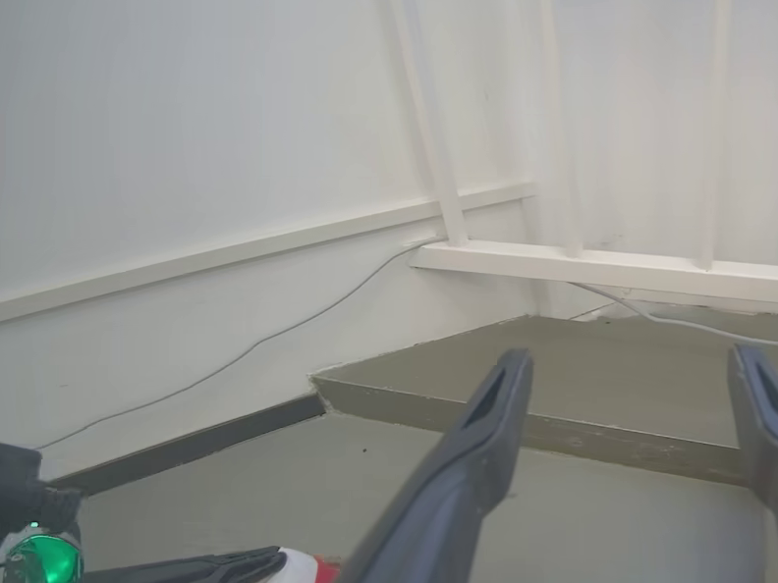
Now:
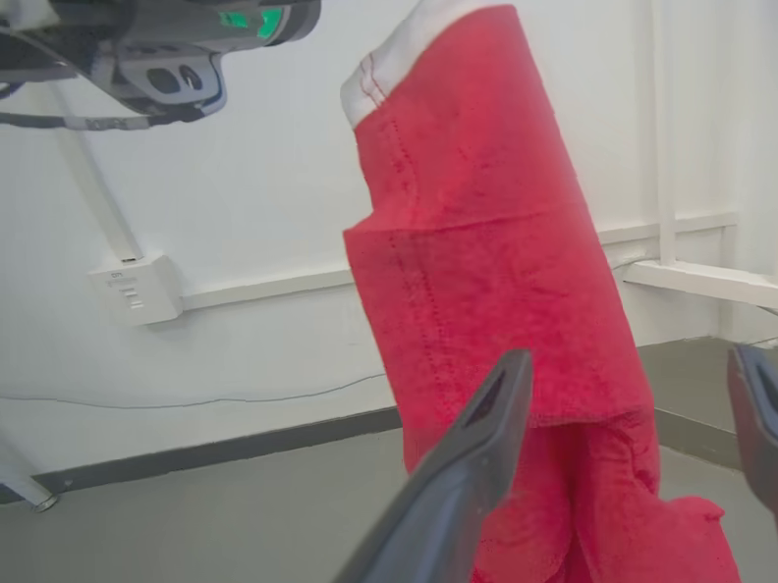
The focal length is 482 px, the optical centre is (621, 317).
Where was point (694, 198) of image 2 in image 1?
[482, 170]
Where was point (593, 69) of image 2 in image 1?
[325, 24]
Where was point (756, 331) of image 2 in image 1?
[575, 304]
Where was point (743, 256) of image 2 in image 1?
[548, 229]
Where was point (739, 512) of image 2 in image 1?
[555, 497]
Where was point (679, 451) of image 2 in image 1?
hidden
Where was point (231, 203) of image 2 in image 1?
out of view
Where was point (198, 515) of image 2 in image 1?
out of view
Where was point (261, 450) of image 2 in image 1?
out of view
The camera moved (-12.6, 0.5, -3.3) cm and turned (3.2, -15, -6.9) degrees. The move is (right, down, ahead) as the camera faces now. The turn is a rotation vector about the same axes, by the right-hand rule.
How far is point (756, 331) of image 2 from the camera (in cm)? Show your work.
Match in image 1: (575, 304)
Lens distortion: small
Without the rotation = (575, 304) rotated by (-3.2, 15, 6.9) degrees = (702, 333)
Disparity in x = 702 - 756 = -54 px
Pixels from centre = 702 - 621 = 81 px
Depth = (focal length * move right - pixels from centre * move ahead) / disparity = (482 * (-12.6) - 81 * (-3.3)) / (-54) = (-6073.2 - (-267.3)) / (-54) = -5805.9 / (-54) = 107.5 cm
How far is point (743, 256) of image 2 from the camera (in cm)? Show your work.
Match in image 1: (548, 229)
Lens distortion: small
Without the rotation = (548, 229) rotated by (-3.2, 15, 6.9) degrees = (684, 256)
Disparity in x = 684 - 743 = -59 px
Pixels from centre = 684 - 621 = 63 px
Depth = (focal length * move right - pixels from centre * move ahead) / disparity = (482 * (-12.6) - 63 * (-3.3)) / (-59) = (-6073.2 - (-207.9)) / (-59) = -5865.3 / (-59) = 99.4 cm
